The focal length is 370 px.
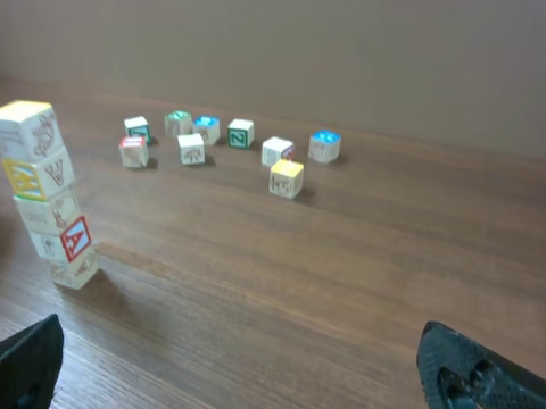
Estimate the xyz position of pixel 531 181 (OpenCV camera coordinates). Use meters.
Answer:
(0.315, -0.029, 0.477)

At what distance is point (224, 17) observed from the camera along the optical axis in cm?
56.8

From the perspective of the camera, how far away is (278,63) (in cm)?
57.8

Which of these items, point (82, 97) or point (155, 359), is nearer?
point (155, 359)

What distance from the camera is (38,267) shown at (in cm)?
31.6

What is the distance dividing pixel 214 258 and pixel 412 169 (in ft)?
0.961

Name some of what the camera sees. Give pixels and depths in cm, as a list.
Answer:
- tower (46, 194): 24.2 cm

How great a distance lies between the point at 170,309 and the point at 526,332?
0.269 metres

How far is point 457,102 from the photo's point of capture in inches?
20.63

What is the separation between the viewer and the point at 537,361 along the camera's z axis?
0.880 ft

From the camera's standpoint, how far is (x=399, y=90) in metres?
0.540

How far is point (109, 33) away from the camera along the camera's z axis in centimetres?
65.4

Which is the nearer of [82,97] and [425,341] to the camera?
[425,341]

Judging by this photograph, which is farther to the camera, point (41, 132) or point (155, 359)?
point (155, 359)

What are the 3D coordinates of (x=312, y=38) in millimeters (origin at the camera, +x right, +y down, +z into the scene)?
(56, -243, 542)

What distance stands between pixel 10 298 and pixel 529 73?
615mm

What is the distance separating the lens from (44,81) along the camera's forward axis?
77.3 cm

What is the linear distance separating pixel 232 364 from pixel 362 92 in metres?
0.442
